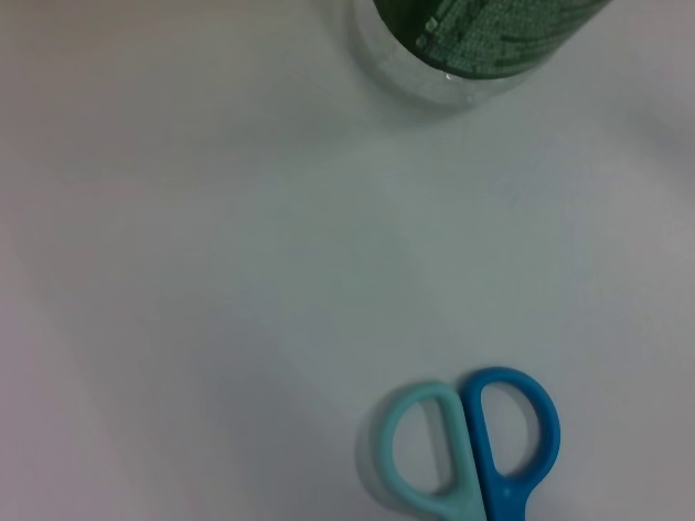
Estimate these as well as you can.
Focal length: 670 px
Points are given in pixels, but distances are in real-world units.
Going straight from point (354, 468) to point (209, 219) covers 3 in.
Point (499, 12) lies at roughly 6 in from the camera.
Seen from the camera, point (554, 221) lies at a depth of 8 in.
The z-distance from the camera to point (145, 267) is 7 in.
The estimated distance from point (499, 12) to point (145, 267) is 4 in.
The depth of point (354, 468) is 7 in.
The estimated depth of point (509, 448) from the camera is 8 in.
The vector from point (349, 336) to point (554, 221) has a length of 3 in.
